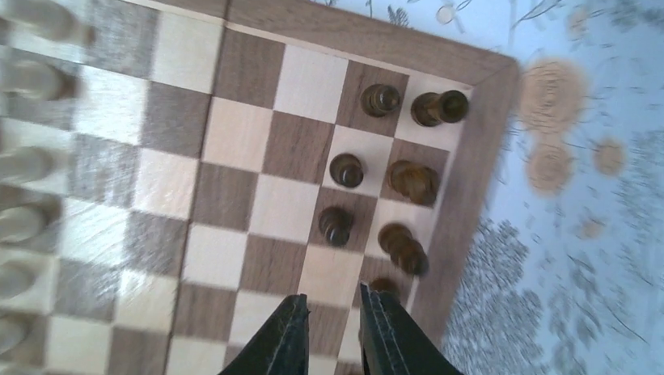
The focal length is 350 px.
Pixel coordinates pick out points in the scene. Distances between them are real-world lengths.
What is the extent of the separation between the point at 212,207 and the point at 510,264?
0.180 meters

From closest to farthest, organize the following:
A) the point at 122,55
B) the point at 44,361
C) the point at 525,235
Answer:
the point at 122,55 → the point at 44,361 → the point at 525,235

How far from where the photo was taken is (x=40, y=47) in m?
0.153

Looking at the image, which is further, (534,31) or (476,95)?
(534,31)

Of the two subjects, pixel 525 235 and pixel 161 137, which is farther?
pixel 525 235

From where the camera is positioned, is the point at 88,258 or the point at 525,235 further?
the point at 525,235

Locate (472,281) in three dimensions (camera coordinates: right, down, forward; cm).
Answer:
(8.8, 5.9, 21.5)

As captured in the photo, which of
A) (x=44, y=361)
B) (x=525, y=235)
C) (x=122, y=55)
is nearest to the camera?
(x=122, y=55)

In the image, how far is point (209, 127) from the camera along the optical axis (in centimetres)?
16.3

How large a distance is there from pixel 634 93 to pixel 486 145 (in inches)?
4.36

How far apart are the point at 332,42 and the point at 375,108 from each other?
0.040 m

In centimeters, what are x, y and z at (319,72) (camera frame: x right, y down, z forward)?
(-0.6, -5.4, 16.3)

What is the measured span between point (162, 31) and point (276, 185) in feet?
0.281

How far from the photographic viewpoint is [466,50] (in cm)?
16.7

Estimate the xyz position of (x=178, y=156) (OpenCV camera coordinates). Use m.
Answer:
(-0.072, -0.015, 0.164)

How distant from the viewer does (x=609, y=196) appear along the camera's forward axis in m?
0.213

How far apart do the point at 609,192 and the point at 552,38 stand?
10.1 cm

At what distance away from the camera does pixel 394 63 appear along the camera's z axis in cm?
16.5

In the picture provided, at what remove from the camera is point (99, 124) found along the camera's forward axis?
15.9 centimetres

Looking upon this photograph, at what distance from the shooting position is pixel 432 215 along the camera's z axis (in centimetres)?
17.9

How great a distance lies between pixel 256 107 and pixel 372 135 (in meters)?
0.057

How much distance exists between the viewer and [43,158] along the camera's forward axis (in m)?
0.159

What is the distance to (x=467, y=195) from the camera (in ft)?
0.588
